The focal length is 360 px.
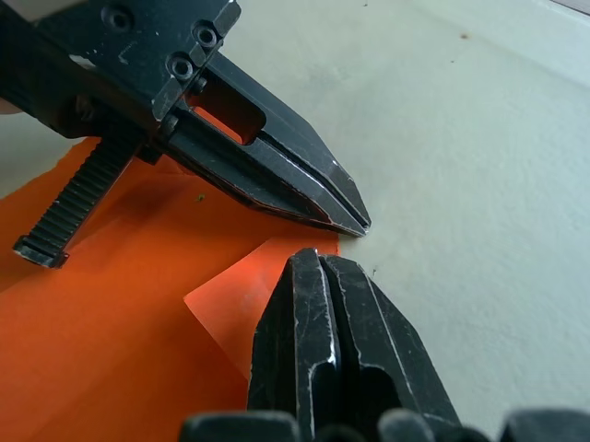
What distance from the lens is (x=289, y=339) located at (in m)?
0.063

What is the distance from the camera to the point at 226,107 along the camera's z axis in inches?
4.45

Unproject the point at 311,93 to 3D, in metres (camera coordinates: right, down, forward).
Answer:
(0.007, -0.056, 0.161)

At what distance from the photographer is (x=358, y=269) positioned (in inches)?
3.17

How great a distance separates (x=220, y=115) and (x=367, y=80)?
8.0 centimetres

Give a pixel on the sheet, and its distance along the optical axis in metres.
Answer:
[230,298], 0.111 metres

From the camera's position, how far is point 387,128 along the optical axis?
0.148 m

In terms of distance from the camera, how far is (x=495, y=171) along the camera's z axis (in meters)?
0.134

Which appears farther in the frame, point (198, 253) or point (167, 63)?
point (198, 253)

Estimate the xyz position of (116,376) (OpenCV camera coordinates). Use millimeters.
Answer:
(-51, 45, 103)

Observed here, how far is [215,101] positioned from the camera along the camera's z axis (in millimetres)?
112

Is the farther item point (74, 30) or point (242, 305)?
point (242, 305)

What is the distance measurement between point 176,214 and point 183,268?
2.2cm

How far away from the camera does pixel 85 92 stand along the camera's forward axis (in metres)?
0.091

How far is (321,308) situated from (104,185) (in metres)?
0.084

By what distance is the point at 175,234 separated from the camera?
0.416 feet

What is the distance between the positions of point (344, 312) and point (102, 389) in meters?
0.079
